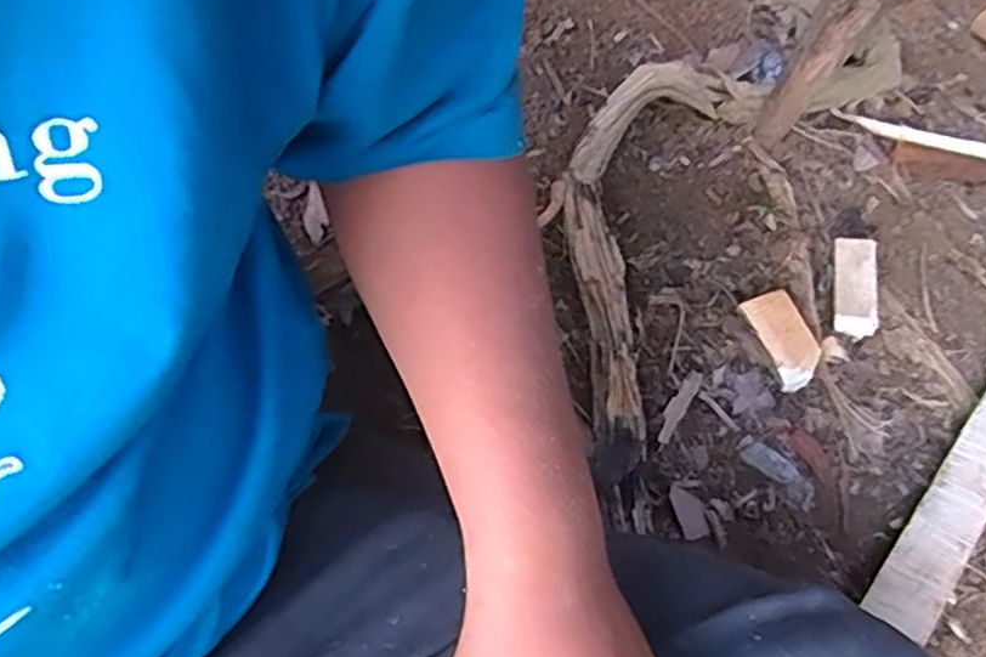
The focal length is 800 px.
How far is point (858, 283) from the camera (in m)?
0.731
